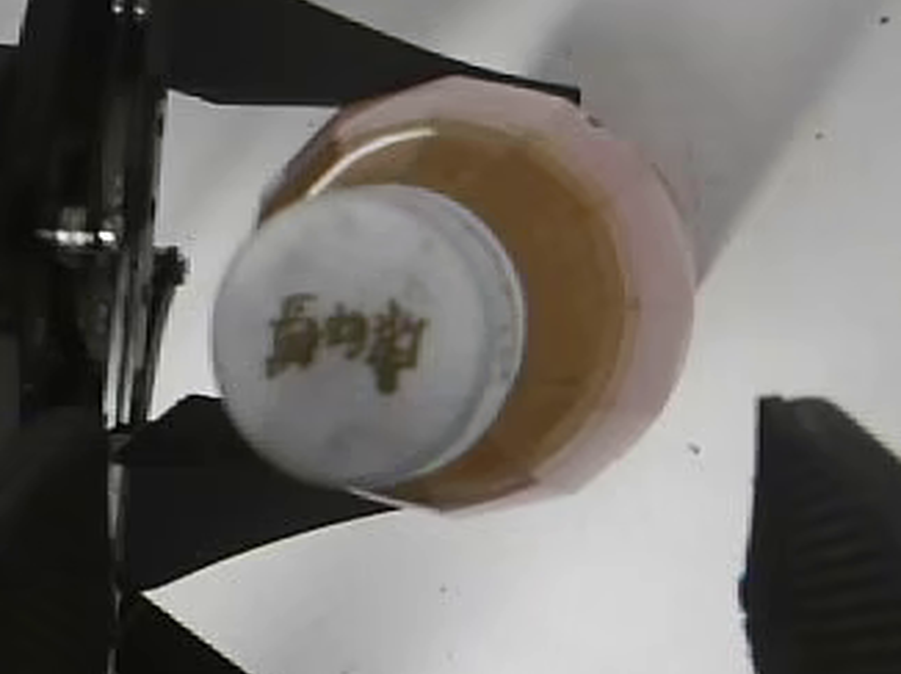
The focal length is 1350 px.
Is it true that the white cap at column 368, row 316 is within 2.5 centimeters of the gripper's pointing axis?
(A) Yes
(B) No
A
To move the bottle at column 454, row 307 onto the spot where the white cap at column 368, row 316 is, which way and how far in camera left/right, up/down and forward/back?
left: 0.8 centimeters, down: 0.1 centimeters, back: 0.1 centimeters
